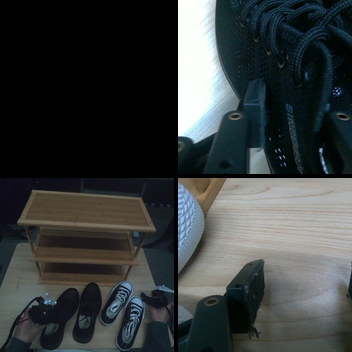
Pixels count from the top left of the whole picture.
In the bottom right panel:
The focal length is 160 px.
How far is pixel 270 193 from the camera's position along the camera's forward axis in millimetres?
160

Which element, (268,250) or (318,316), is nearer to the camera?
(318,316)

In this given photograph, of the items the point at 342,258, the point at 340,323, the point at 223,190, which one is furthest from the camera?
the point at 223,190

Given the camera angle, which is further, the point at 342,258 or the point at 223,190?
the point at 223,190

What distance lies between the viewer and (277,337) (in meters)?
0.094

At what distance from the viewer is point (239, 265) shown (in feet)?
0.404

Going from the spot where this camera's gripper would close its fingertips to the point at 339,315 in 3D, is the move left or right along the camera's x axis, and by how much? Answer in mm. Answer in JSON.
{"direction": "right", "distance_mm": 19}

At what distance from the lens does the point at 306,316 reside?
0.097 metres

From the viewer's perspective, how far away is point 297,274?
112 millimetres

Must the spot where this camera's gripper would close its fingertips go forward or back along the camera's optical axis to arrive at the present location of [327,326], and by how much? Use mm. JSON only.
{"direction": "back", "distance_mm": 17}

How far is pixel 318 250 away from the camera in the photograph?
0.392 feet

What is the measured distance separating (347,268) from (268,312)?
0.064 metres

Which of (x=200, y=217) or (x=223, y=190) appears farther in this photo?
(x=223, y=190)

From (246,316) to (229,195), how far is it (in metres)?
0.137

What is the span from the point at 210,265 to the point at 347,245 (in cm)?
10.8

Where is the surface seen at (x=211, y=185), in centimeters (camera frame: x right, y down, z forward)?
(-5.1, -7.7, 16.2)

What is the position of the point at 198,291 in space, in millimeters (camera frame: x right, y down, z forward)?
(-45, 18, 117)

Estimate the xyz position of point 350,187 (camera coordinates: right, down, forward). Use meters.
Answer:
(0.088, -0.080, 0.150)

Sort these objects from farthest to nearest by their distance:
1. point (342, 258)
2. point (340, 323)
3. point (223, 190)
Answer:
point (223, 190) → point (342, 258) → point (340, 323)

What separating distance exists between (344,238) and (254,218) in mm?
80

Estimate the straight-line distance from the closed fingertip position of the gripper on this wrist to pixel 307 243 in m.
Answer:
0.029

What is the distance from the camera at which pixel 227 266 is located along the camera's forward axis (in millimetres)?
124

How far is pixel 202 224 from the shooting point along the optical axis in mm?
123

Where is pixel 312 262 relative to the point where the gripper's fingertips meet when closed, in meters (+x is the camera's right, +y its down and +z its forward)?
(0.008, -0.008, 0.006)

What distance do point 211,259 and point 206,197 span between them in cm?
6.4

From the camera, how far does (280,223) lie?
0.455 ft
